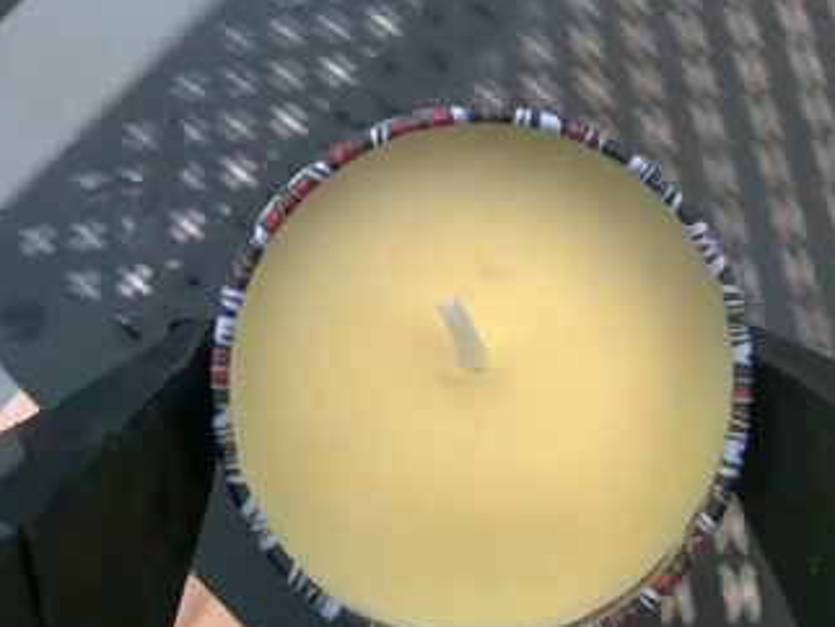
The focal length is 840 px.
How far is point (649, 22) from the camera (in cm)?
18.7
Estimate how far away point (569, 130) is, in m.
0.092
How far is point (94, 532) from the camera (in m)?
0.068
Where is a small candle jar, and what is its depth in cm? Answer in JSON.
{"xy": [475, 382], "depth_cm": 9.4}
